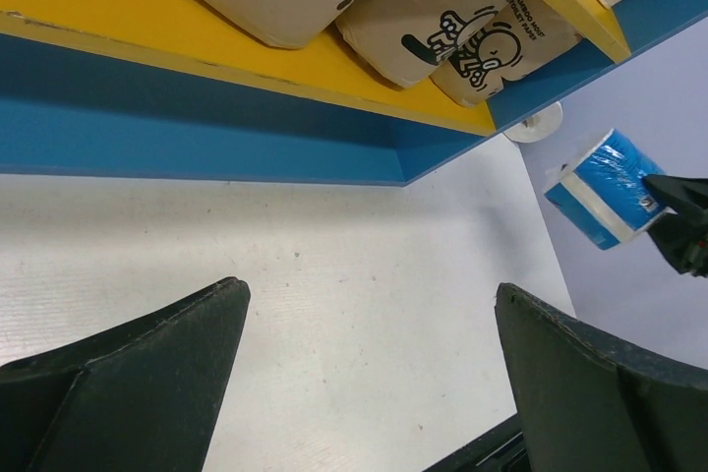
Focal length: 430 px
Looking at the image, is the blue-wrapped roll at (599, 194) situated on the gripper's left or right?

Right, as far as I can tell.

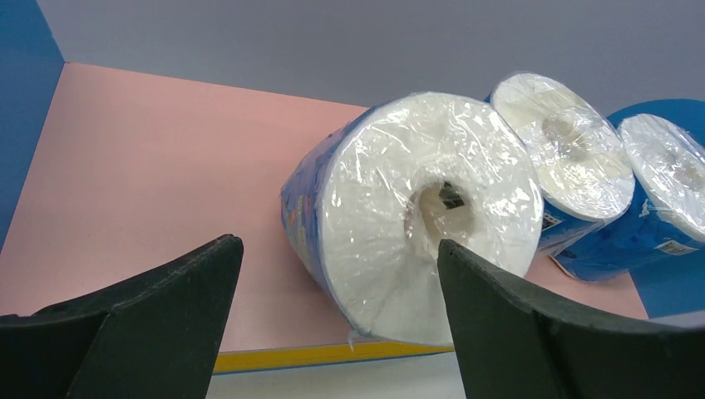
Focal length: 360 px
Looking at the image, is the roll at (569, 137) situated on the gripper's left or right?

Right, as far as I can tell.

